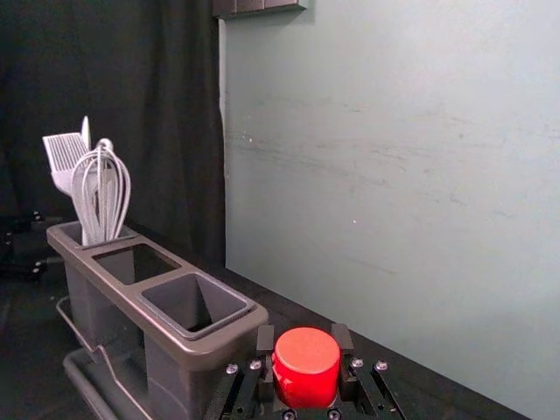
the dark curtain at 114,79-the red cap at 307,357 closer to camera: the red cap
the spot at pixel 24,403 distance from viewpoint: 327 mm
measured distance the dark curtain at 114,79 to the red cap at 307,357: 861 mm
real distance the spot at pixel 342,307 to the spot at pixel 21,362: 642 mm
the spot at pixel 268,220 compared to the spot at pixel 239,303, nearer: the spot at pixel 239,303
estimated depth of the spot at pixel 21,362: 371 mm
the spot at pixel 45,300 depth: 479 mm
